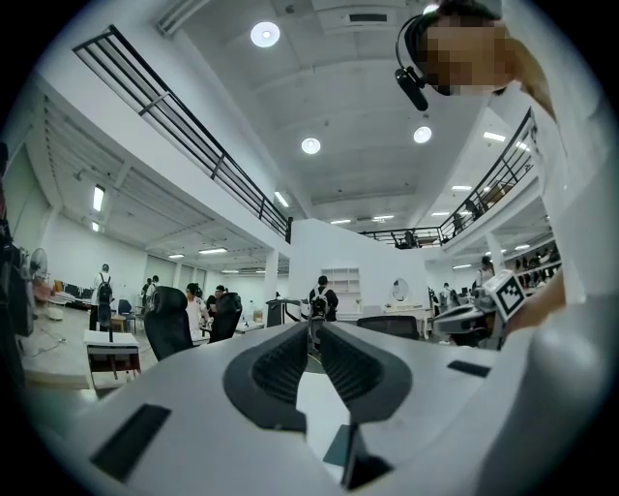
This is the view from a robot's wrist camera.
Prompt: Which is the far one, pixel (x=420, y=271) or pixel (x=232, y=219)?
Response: pixel (x=420, y=271)

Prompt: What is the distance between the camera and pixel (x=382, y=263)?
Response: 3.67m

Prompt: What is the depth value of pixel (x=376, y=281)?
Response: 3.56m

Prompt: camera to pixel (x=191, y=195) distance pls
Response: 1.64m

